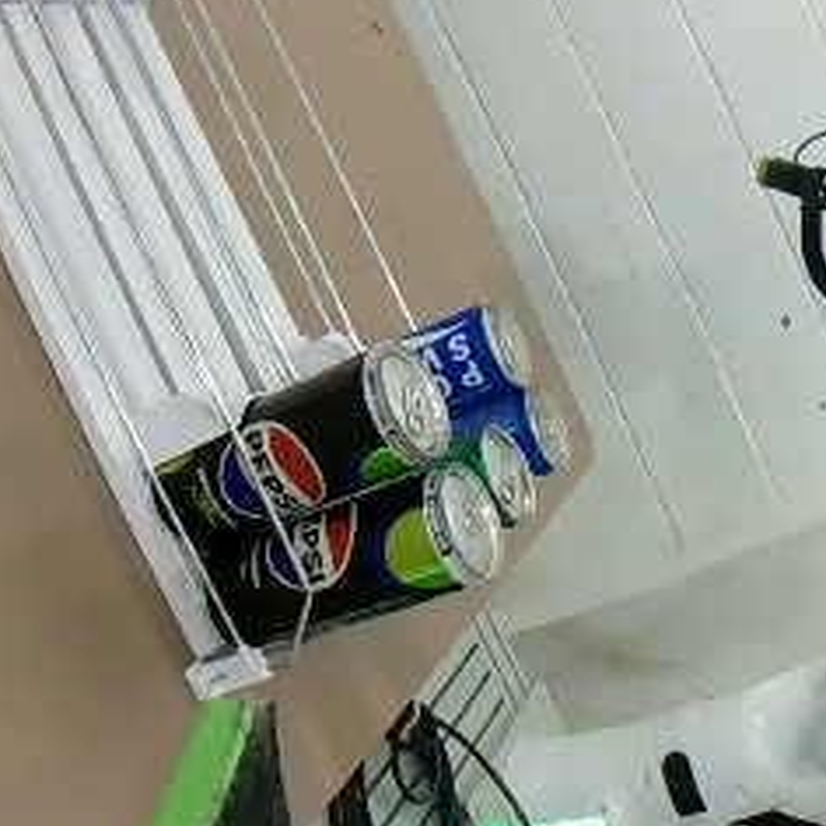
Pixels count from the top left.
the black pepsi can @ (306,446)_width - 5.4 cm
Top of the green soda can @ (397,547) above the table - 14.9 cm
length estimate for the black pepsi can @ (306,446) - 13.8 cm
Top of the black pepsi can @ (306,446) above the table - 15.0 cm
